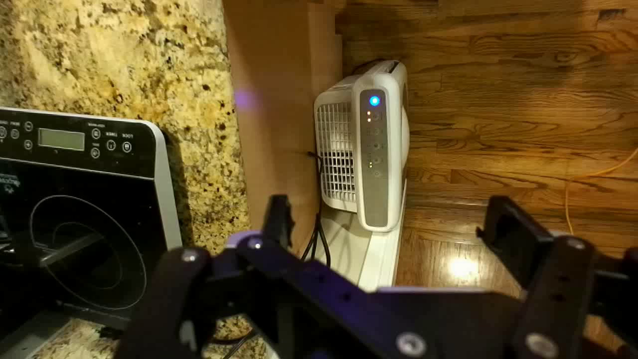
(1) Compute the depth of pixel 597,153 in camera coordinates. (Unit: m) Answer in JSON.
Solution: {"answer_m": 1.233}
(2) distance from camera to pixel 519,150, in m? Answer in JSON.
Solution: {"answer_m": 1.296}
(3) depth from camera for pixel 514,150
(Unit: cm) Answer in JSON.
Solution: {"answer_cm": 130.0}
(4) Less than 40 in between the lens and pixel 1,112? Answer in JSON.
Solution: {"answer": true}
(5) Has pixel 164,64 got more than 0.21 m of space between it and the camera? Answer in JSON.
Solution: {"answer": true}
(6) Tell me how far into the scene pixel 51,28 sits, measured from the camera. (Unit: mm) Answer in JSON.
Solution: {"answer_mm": 485}
